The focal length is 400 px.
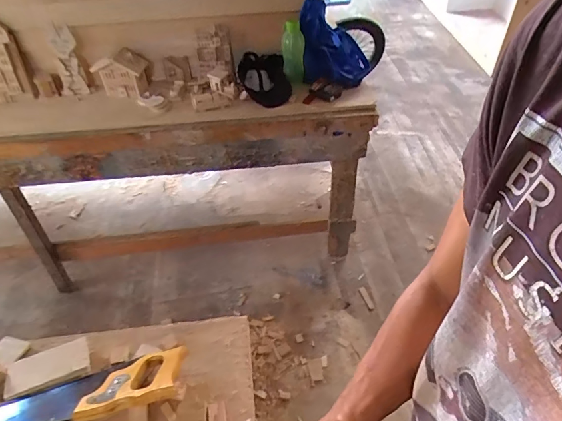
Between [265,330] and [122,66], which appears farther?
[265,330]

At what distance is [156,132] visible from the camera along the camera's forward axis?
1189mm

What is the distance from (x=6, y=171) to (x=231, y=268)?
34.19 inches

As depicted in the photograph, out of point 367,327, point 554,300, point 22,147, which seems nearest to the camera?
point 554,300

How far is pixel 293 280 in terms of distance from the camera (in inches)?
66.99

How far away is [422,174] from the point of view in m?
2.119

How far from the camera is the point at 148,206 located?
2007mm

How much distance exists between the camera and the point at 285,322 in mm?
1555

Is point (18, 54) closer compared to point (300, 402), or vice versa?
point (18, 54)

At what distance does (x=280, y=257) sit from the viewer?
5.812 feet

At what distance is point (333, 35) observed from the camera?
1293 mm

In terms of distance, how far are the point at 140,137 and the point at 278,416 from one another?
0.991 meters

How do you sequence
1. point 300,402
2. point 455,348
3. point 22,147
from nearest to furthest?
point 455,348
point 22,147
point 300,402

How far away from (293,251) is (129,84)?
0.949 metres

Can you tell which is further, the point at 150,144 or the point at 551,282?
the point at 150,144

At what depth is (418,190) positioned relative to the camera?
2044 mm

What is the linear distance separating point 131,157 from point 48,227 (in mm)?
855

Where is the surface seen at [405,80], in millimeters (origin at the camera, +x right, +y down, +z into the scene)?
(849, -885, 2734)

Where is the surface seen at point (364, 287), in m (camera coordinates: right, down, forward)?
(0.341, 0.314, 1.642)

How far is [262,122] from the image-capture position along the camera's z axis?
4.135ft

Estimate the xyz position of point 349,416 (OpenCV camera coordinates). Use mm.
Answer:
(77, 232, 452)

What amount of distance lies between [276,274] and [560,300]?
151.6cm

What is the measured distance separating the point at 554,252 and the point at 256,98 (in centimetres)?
114.8
